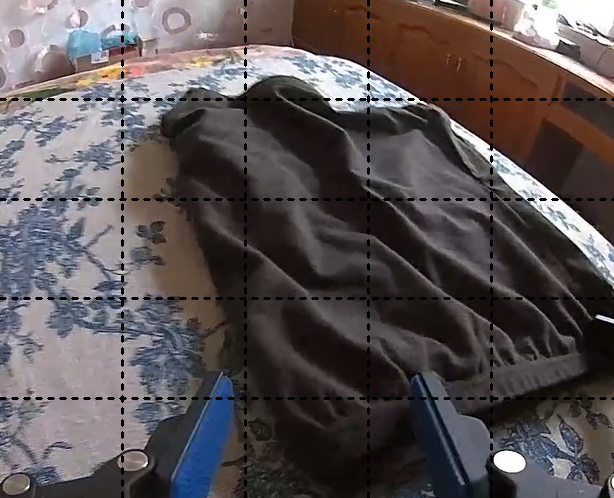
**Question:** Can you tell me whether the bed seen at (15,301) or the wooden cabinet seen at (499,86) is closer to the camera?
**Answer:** The bed

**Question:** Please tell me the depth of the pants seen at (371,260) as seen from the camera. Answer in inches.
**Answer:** Approximately 6.8 inches

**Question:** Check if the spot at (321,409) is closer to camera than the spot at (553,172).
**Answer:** Yep

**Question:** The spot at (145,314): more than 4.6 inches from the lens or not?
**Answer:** Yep

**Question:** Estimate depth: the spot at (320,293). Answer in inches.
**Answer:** Approximately 6.4 inches

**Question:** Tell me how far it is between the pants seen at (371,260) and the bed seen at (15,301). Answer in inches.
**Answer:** Approximately 6.6 inches

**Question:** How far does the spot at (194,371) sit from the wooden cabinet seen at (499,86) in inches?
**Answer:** Approximately 54.3 inches

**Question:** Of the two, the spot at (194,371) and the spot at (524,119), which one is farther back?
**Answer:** The spot at (524,119)

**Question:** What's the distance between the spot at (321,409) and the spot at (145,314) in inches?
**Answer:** Approximately 3.5 inches

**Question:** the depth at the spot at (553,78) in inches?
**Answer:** Approximately 40.0 inches

